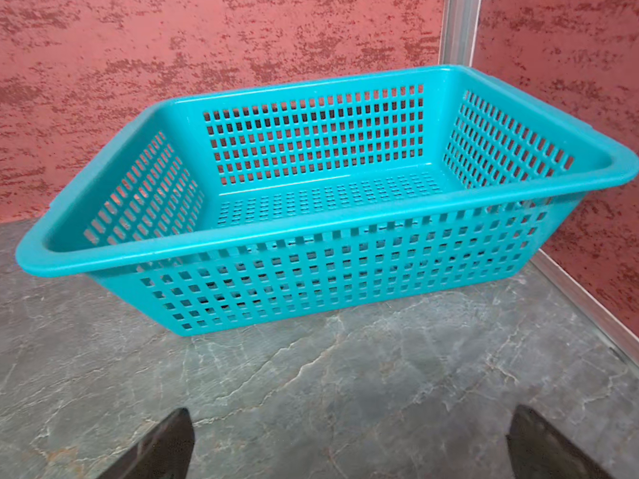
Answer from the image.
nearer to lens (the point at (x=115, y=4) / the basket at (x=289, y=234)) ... the basket at (x=289, y=234)
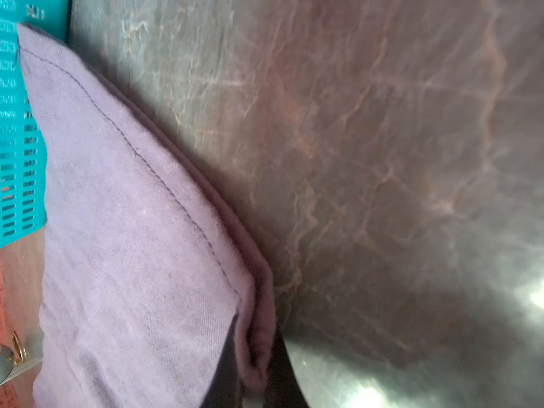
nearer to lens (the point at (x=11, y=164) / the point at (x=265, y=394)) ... the point at (x=265, y=394)
